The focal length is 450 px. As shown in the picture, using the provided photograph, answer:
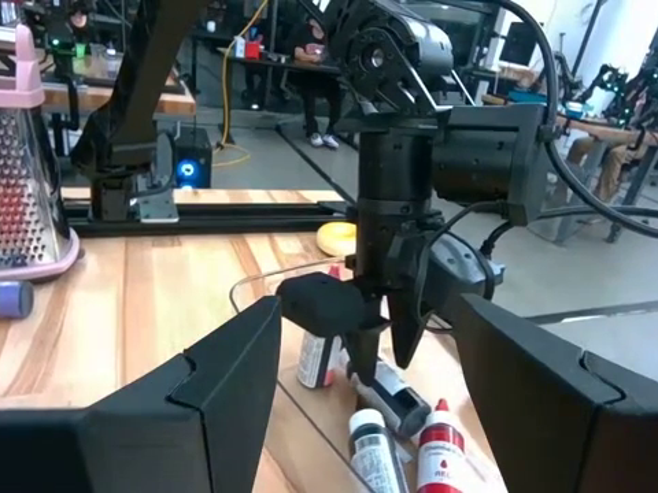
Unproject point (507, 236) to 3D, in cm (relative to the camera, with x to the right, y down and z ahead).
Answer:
(132.9, -7.7, 329.3)

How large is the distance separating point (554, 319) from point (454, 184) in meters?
2.33

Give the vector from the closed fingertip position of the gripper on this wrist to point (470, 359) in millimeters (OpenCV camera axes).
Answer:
(19, 6, -11)

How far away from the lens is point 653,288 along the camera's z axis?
282.4cm

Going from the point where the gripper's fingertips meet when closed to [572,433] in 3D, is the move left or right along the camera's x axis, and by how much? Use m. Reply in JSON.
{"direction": "right", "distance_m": 0.023}

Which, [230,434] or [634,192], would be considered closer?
[230,434]

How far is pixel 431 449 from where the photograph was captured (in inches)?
13.10

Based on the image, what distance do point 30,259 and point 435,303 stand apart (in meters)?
0.43

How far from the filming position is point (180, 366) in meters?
0.07

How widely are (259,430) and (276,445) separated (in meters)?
0.30

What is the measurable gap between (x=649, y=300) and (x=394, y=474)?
301.4cm

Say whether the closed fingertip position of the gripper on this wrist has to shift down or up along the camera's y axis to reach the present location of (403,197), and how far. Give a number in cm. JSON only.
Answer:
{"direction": "up", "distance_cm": 5.3}

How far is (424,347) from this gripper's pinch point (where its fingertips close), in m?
0.41

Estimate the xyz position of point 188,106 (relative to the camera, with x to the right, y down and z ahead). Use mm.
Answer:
(-479, -480, 1530)

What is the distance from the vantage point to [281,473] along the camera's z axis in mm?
336

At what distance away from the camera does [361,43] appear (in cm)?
29.7

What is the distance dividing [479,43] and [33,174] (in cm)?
529.9

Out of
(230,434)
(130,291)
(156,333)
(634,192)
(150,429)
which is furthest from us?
(634,192)

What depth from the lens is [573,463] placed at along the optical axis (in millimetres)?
64

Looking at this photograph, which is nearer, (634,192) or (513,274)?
(513,274)

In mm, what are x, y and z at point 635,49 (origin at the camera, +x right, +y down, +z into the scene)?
(2821, -1810, 4026)

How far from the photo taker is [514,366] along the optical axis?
0.261 ft

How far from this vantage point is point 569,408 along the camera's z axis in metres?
0.06

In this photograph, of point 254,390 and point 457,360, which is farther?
point 457,360

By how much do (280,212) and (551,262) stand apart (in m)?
2.72

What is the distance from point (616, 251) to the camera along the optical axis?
3.30m

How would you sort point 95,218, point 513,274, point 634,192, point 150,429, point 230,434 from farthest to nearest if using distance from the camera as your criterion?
1. point 634,192
2. point 513,274
3. point 95,218
4. point 230,434
5. point 150,429
